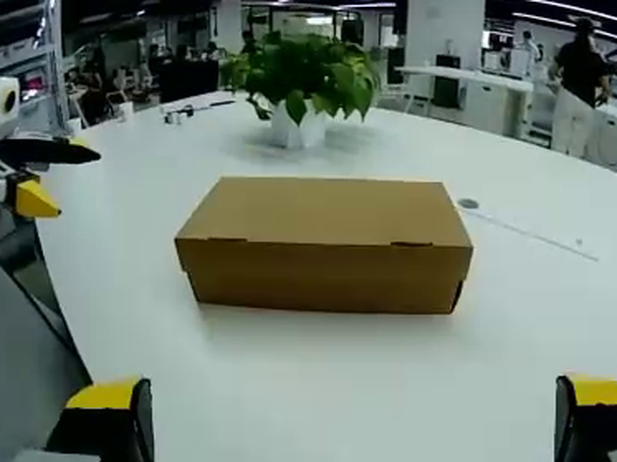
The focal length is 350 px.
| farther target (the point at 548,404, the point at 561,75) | the point at 561,75 |
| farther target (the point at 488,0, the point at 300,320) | the point at 488,0 |
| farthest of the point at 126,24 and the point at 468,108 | the point at 126,24 |
